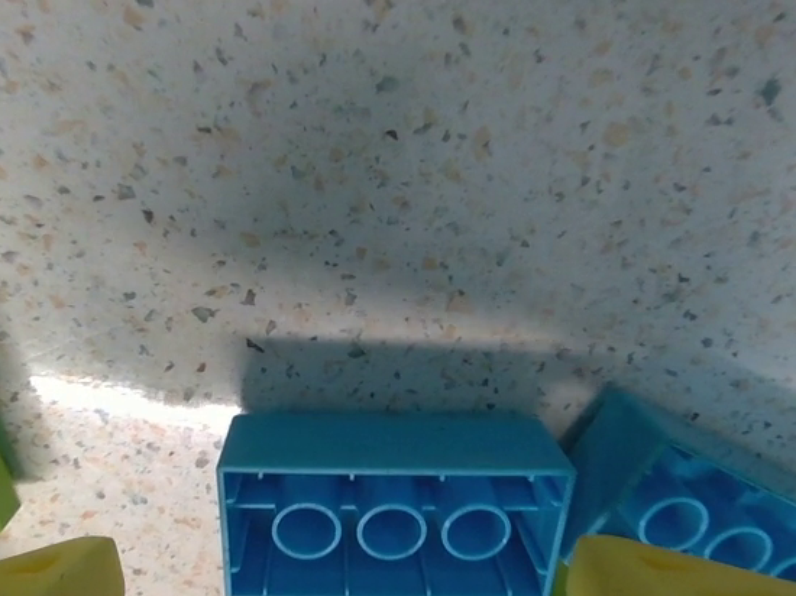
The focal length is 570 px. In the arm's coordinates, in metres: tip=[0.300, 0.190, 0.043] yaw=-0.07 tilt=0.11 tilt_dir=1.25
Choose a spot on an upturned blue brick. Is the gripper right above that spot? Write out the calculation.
Upturned blue brick: pixel (391, 499)
Where the gripper would land: (340, 512)
Offset right in the picture ≈ 0.009 m
Offset up in the picture ≈ 0.003 m
Picture right, in the arm's axes = (cos(yaw), sin(yaw)) = (cos(-0.07), sin(-0.07)) = (0.998, -0.070)
Picture up, in the arm's axes = (-sin(yaw), cos(yaw)) = (0.070, 0.998)
Move = offset right × picture right + offset up × picture up = 0.009 × (0.998, -0.070) + 0.003 × (0.070, 0.998) = (0.009, 0.002) m
Goal = tip + move = (0.300, 0.190) + (0.009, 0.002) = (0.309, 0.192) m
Distance to move = √(0.009² + 0.002²) = 0.009 m
Lined up (within 0.02 m)? 0.009 < 0.02, so yes
